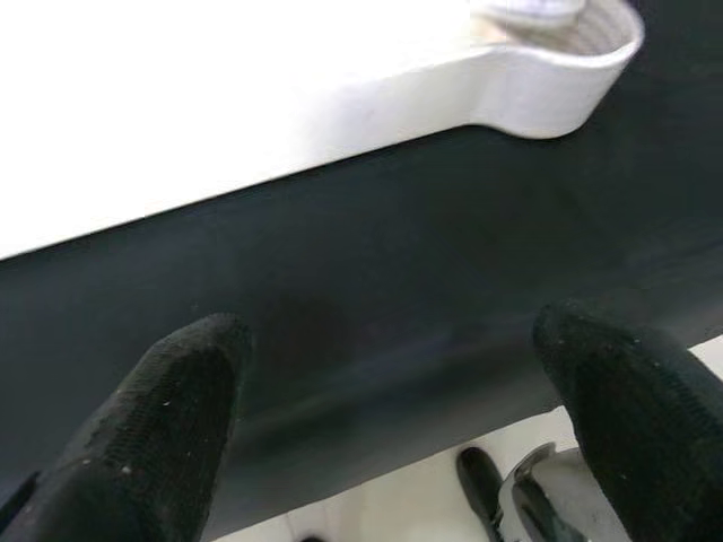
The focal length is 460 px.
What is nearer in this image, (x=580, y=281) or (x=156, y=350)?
(x=156, y=350)

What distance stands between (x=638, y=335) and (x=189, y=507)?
0.075 m

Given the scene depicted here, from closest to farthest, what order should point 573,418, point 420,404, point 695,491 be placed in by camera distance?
point 695,491, point 573,418, point 420,404

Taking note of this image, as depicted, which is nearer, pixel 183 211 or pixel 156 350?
pixel 156 350

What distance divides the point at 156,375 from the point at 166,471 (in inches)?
0.59

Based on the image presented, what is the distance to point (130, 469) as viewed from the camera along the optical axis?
60mm

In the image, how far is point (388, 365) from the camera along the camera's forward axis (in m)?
0.159

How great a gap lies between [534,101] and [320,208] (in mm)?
95

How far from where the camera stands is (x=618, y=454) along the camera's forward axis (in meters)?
0.075

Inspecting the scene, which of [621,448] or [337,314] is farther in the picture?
[337,314]

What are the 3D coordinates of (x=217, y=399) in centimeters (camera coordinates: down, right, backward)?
(2.3, -2.7, -8.2)

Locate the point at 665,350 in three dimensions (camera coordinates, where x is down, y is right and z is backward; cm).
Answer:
(1.3, 4.6, -7.1)

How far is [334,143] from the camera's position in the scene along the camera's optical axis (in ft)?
0.590

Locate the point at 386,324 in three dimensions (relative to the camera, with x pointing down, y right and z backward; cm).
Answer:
(2.0, 0.7, -16.4)

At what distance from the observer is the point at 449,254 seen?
17.6cm

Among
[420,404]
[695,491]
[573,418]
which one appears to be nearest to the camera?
[695,491]

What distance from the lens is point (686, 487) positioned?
6.2 centimetres

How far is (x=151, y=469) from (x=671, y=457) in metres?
0.072

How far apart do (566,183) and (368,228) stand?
3.42 inches

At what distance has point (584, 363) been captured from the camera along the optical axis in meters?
0.083

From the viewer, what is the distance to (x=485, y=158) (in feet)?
0.642

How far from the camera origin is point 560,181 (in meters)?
0.193

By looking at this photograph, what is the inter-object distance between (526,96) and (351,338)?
116 millimetres
